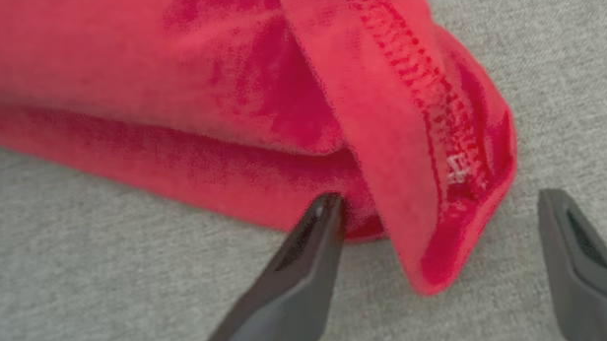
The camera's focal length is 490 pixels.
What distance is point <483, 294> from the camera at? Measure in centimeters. About 9.7 centimeters
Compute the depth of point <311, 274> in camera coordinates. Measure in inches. About 3.4 inches
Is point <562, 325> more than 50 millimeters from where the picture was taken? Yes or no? Yes
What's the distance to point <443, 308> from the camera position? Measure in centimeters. About 9.9 centimeters
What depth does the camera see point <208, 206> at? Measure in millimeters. About 128 millimeters
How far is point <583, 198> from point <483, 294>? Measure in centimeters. About 3.2 centimeters
